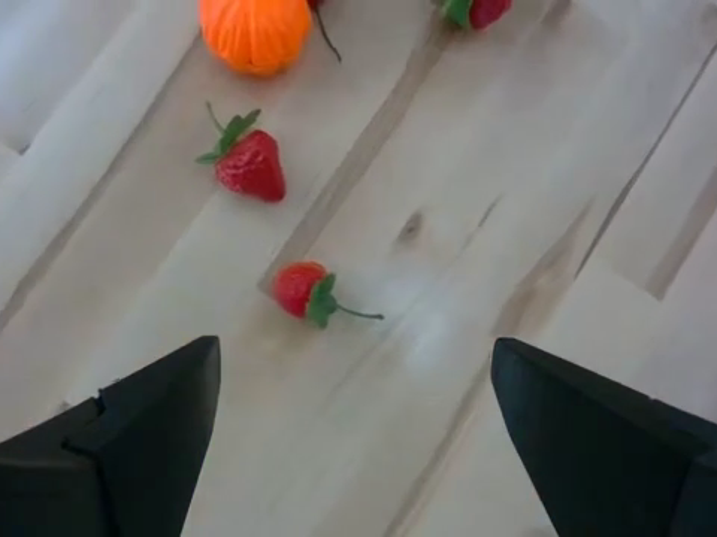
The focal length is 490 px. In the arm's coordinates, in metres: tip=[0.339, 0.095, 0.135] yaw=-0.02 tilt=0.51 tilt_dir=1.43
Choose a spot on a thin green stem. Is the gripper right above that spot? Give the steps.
Thin green stem: pixel (365, 315)
Going straight down, the gripper lands at: (319, 353)
Error right in the picture ≈ 0.022 m
Error up in the picture ≈ 0.018 m
Picture right, in the arm's axes = (cos(yaw), sin(yaw)) = (cos(-0.02), sin(-0.02)) = (1.000, -0.020)
Picture up, in the arm's axes = (-sin(yaw), cos(yaw)) = (0.020, 1.000)
Move = error right × picture right + error up × picture up = 0.022 × (1.000, -0.020) + 0.018 × (0.020, 1.000) = (0.022, 0.018) m
Goal = tip + move = (0.339, 0.095) + (0.022, 0.018) = (0.361, 0.113) m
Length of the move = √(0.022² + 0.018²) = 0.028 m
Lined up (within 0.02 m)? 0.028 ≥ 0.02, so no
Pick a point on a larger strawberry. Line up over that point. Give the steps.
Larger strawberry: pixel (245, 158)
Going straight down, the gripper lands at: (319, 353)
Error right in the picture ≈ -0.035 m
Error up in the picture ≈ 0.085 m
Picture right, in the arm's axes = (cos(yaw), sin(yaw)) = (cos(-0.02), sin(-0.02)) = (1.000, -0.020)
Picture up, in the arm's axes = (-sin(yaw), cos(yaw)) = (0.020, 1.000)
Move = error right × picture right + error up × picture up = -0.035 × (1.000, -0.020) + 0.085 × (0.020, 1.000) = (-0.033, 0.086) m
Goal = tip + move = (0.339, 0.095) + (-0.033, 0.086) = (0.306, 0.181) m
Length of the move = √((-0.033)² + 0.086²) = 0.092 m
Lined up already (within 0.02 m)? 0.092 ≥ 0.02, so no
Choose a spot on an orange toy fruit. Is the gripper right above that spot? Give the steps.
Orange toy fruit: pixel (256, 30)
Going straight down, the gripper lands at: (319, 353)
Error right in the picture ≈ -0.031 m
Error up in the picture ≈ 0.142 m
Picture right, in the arm's axes = (cos(yaw), sin(yaw)) = (cos(-0.02), sin(-0.02)) = (1.000, -0.020)
Picture up, in the arm's axes = (-sin(yaw), cos(yaw)) = (0.020, 1.000)
Move = error right × picture right + error up × picture up = -0.031 × (1.000, -0.020) + 0.142 × (0.020, 1.000) = (-0.028, 0.143) m
Goal = tip + move = (0.339, 0.095) + (-0.028, 0.143) = (0.311, 0.238) m
Length of the move = √((-0.028)² + 0.143²) = 0.146 m
Lined up (within 0.02 m)? 0.146 ≥ 0.02, so no
